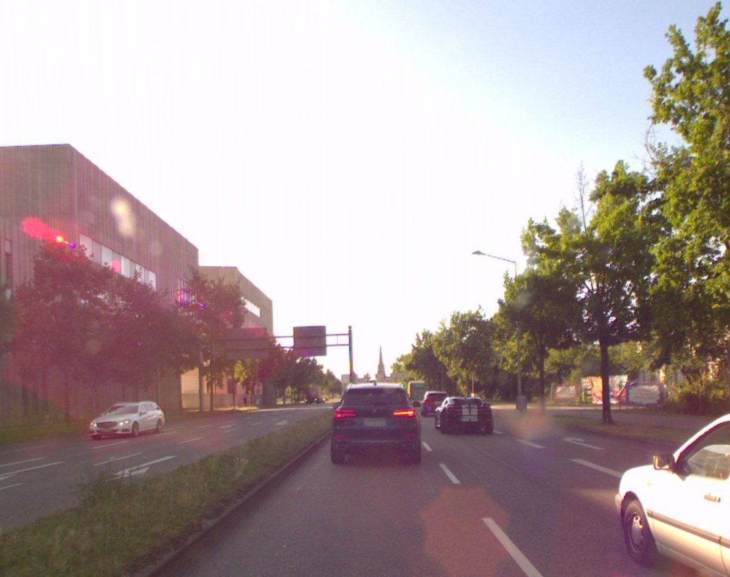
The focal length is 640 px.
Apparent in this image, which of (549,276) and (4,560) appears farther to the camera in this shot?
(549,276)

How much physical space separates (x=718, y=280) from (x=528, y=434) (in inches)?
359

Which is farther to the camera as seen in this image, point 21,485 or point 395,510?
point 21,485

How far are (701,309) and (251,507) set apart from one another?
14372 millimetres

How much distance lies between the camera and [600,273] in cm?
2318

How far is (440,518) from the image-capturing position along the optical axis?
23.9 feet

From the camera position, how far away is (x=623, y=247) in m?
23.5

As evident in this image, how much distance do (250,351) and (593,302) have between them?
43.7 m

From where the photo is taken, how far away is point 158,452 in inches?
693

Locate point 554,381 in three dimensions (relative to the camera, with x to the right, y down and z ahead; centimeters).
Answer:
(1956, 959, 6481)

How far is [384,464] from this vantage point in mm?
13138

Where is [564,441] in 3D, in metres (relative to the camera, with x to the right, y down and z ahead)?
(5.89, 4.49, 18.34)

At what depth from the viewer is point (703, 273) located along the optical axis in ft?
54.5

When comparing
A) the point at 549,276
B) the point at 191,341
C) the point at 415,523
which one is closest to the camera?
the point at 415,523

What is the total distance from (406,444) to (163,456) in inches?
284

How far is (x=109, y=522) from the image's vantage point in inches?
243

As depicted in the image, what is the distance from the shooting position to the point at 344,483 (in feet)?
34.4

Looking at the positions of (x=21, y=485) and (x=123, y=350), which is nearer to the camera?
(x=21, y=485)

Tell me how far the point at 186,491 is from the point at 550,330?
91.6 ft

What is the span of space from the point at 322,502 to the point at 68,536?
4.08 metres

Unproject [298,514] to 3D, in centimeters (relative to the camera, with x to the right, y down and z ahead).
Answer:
(-85, 284, 782)

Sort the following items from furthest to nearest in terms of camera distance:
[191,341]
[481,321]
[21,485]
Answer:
[481,321], [191,341], [21,485]

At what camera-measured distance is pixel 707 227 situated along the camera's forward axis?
14.4 m
